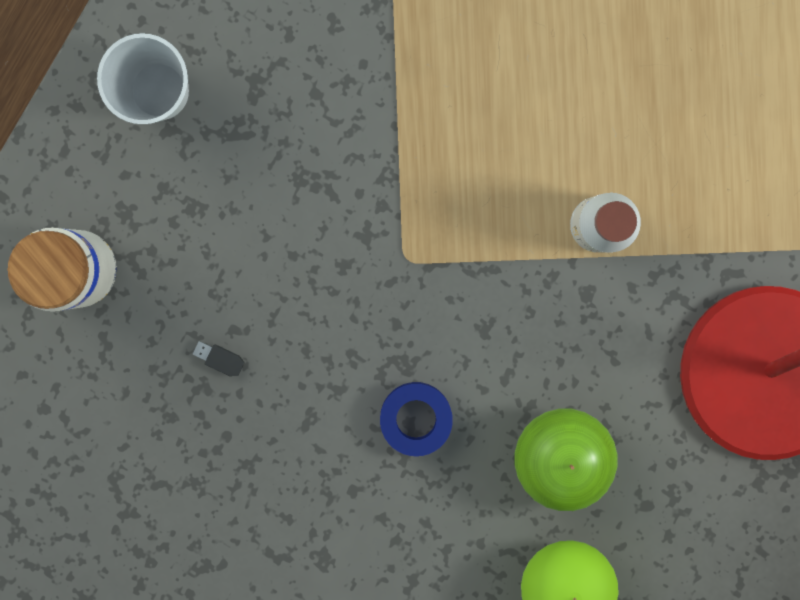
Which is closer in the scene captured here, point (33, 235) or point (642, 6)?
point (33, 235)

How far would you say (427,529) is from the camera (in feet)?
4.067

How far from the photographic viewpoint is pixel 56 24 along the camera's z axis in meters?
1.925

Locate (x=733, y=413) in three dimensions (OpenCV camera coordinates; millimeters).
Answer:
(266, 90, 1219)

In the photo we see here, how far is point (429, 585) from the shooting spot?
1.241m

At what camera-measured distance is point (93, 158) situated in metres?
1.231

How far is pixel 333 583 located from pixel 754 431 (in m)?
0.360

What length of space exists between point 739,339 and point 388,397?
28.3 centimetres

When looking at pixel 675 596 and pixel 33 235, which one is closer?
pixel 33 235

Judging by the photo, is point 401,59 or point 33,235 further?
point 401,59

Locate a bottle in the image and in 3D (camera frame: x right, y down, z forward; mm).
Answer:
(605, 223), at (151, -56, 1126)

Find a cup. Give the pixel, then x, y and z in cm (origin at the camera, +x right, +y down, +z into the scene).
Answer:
(143,79), at (-20.5, -17.7, 122.5)

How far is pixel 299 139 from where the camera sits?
1231 millimetres

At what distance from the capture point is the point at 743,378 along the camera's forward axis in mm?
1219

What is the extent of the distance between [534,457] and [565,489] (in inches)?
1.33

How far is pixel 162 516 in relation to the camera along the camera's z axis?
1.239 m

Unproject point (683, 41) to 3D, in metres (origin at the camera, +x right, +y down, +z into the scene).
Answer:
(0.227, -0.207, 1.227)

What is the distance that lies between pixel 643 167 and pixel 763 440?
23.8 cm

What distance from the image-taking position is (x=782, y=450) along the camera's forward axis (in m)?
1.220
